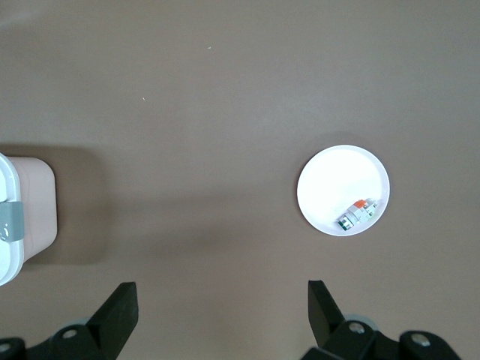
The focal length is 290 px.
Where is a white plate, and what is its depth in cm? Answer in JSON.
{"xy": [343, 174], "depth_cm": 59.2}
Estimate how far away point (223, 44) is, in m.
0.57
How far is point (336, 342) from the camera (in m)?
0.10
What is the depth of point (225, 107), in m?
0.59
